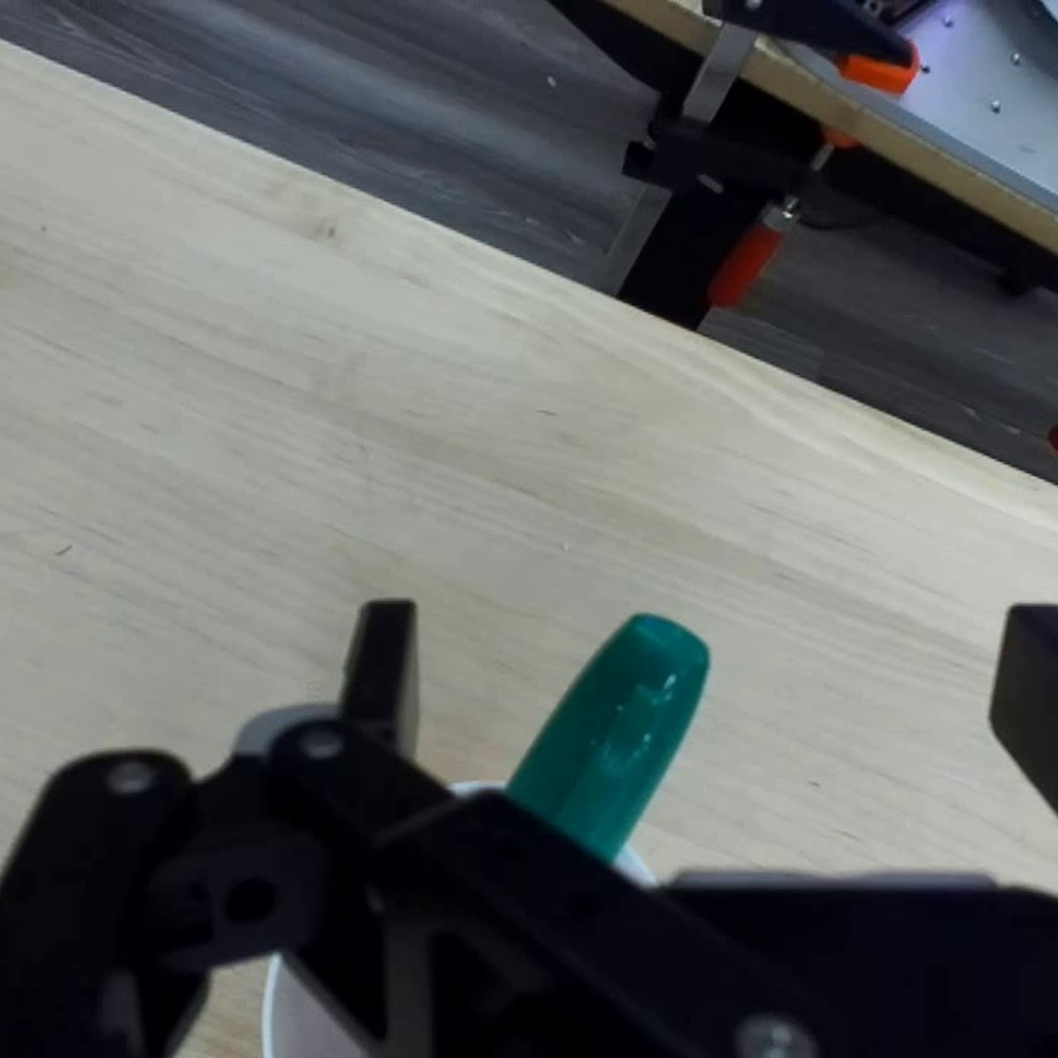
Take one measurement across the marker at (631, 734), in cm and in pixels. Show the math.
Actual size ~ 1.9 cm
Edges: (566, 693), (672, 760)
Apparent size = sqrt((672 - 566)**2 + (760 - 693)**2) = 125 px
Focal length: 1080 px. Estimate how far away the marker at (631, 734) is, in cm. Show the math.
Depth = focal length * actual size / apparent size = 1080 * 1.9 / 125 = 16.4 cm
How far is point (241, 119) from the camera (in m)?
1.46
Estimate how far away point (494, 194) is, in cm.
149.0
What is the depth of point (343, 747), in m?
0.11
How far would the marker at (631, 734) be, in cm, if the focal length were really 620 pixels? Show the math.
Depth = focal length * actual size / apparent size = 620 * 1.9 / 125 = 9.4 cm
